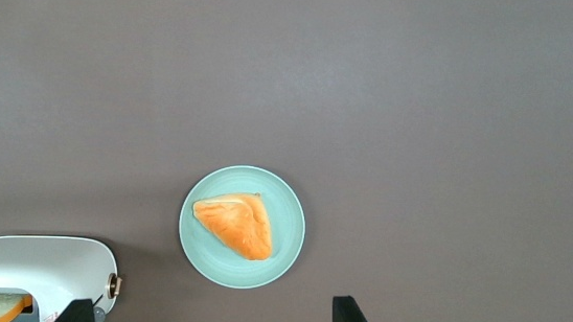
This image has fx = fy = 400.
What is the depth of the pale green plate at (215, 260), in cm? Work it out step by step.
Real size ≈ 20.2 cm
Opposite edges: (179, 227), (304, 227)
Size in pixels = 304 - 179 = 125 px
Distance = focal length × real size / size in pixels = 400 × 20.2 / 125 = 64.6 cm
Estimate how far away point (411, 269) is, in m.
0.67
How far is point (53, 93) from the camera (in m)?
0.65
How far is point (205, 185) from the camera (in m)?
0.65
